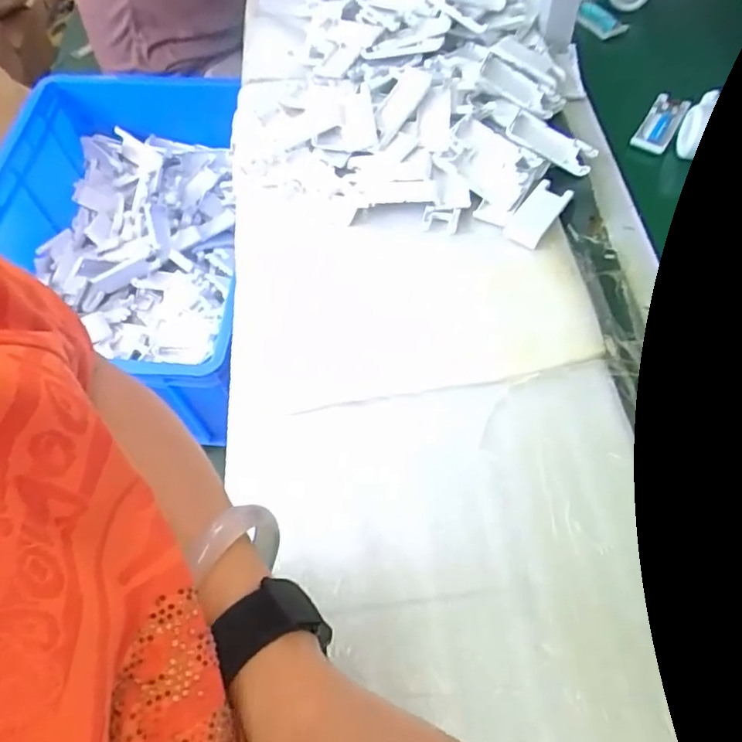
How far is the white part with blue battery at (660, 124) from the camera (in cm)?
74.2
